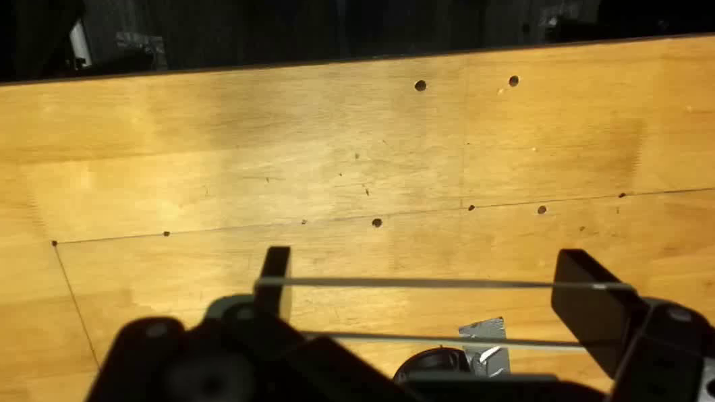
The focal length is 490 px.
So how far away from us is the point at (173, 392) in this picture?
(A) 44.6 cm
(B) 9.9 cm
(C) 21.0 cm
(B)

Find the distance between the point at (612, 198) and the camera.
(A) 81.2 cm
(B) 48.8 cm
(B)

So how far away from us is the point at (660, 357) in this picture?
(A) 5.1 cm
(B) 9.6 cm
(B)

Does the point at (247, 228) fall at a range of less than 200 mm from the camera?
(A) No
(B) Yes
(A)

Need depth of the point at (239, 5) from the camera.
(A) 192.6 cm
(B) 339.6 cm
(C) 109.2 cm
(C)

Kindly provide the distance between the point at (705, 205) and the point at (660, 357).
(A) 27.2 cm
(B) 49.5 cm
(B)

